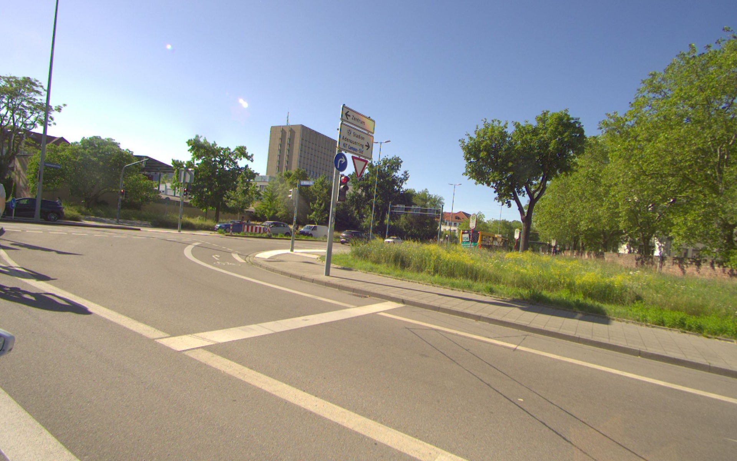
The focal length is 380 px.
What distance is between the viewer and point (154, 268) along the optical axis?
1027cm

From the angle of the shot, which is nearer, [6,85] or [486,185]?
[486,185]

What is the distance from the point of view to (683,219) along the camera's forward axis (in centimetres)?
2868

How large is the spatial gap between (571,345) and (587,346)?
0.36 meters

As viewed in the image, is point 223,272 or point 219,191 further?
point 219,191

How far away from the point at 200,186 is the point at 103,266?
44218 millimetres

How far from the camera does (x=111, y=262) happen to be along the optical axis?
10.1 metres

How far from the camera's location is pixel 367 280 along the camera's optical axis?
12.2 meters

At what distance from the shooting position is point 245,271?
1217 centimetres

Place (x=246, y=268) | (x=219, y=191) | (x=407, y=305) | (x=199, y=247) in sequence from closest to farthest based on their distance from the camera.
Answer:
(x=407, y=305), (x=246, y=268), (x=199, y=247), (x=219, y=191)

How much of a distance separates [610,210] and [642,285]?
28.9m

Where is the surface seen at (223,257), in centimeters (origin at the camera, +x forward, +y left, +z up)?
(1491, 576, -63)

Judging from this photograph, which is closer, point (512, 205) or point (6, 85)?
point (512, 205)

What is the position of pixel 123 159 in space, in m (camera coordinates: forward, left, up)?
(38.75, 25.30, 8.00)

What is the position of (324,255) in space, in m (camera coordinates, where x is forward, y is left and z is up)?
(18.86, 2.27, -0.72)

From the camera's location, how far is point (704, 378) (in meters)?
6.16

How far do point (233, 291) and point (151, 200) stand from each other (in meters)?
49.6

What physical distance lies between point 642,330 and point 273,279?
947 centimetres

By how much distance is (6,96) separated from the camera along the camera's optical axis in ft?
163

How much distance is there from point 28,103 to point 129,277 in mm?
62121

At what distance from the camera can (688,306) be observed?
10.4 m

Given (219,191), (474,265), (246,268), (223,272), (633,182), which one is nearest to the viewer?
(223,272)

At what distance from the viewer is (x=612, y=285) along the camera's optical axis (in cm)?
1177
